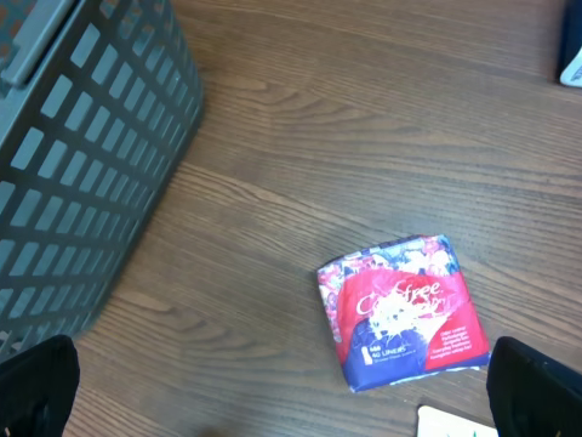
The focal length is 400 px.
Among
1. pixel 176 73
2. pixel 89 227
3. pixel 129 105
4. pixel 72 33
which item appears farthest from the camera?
pixel 176 73

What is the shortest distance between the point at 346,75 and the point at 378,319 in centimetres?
27.9

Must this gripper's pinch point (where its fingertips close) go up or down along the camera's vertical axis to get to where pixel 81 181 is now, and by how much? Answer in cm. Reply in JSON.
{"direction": "up", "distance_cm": 6.2}

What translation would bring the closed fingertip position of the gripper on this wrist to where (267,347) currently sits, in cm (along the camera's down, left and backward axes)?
(10.5, 2.1, -32.9)

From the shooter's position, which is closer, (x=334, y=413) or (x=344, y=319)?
(x=344, y=319)

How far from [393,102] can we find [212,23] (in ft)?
0.816

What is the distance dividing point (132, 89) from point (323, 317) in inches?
11.26

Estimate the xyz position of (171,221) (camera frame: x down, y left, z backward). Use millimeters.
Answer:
(4, 141, -459)

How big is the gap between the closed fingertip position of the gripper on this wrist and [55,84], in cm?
22.3

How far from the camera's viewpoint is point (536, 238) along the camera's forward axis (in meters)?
0.411

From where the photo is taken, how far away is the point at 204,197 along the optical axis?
459 millimetres

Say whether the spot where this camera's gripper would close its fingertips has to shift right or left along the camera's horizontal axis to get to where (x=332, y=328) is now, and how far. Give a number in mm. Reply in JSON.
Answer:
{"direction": "right", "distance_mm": 43}

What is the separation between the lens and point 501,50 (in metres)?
0.448

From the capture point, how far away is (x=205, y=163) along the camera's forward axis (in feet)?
1.528

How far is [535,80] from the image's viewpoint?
437 millimetres

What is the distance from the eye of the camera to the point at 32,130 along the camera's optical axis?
0.765 ft

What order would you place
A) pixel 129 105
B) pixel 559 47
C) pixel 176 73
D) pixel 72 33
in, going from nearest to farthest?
pixel 72 33 < pixel 129 105 < pixel 176 73 < pixel 559 47

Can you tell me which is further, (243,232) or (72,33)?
(243,232)

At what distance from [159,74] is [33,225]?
6.11 inches

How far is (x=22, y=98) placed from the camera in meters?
0.195

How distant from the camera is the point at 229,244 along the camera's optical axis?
447mm

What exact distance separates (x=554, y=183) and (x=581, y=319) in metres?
0.138

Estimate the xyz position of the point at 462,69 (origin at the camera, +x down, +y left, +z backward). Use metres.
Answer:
(-0.167, -0.193, -0.449)

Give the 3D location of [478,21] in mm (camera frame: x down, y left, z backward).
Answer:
(-226, -214, -456)

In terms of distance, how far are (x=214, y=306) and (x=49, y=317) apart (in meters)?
0.163

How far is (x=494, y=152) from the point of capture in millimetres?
430

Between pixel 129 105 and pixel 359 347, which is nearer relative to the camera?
pixel 129 105
